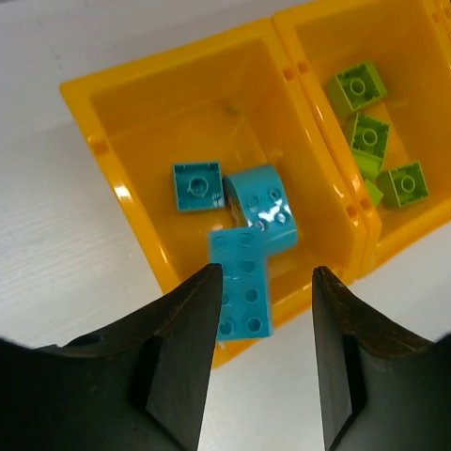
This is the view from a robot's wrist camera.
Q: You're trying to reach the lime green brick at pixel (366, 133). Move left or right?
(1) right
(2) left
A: 1
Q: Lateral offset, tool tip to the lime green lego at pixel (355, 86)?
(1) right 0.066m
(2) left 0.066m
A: 1
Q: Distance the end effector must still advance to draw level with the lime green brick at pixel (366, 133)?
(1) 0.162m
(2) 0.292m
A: 1
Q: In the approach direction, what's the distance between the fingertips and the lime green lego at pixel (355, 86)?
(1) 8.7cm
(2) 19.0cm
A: 2
